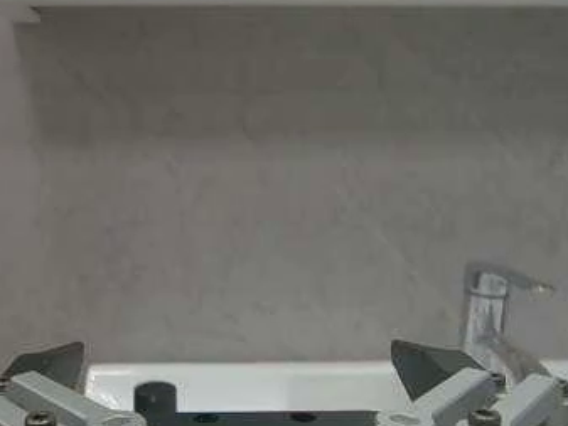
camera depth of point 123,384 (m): 0.680
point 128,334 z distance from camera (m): 0.706
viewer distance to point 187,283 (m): 0.706
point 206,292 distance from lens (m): 0.710
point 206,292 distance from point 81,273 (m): 0.135
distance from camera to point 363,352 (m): 0.739
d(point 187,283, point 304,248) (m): 0.130
